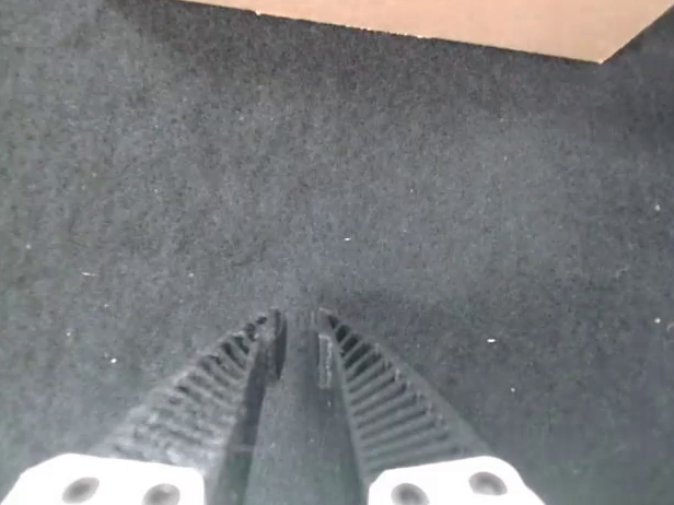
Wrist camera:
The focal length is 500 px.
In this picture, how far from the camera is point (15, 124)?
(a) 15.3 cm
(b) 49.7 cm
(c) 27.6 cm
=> a
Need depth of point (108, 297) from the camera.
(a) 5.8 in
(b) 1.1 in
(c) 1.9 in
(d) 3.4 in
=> a
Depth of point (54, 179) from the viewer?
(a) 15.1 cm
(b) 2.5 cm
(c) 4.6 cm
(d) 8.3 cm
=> a
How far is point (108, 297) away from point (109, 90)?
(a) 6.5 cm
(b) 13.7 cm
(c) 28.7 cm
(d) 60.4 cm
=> a
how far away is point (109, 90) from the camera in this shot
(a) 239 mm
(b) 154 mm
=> b
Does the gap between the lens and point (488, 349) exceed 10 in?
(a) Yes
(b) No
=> b
